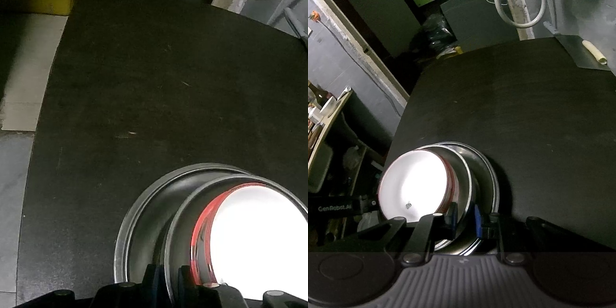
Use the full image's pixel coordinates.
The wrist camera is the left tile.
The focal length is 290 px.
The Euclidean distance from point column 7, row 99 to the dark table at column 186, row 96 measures 107.9 cm.
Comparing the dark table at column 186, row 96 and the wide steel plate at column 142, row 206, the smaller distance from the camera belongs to the wide steel plate.
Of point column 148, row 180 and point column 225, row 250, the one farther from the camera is point column 148, row 180.
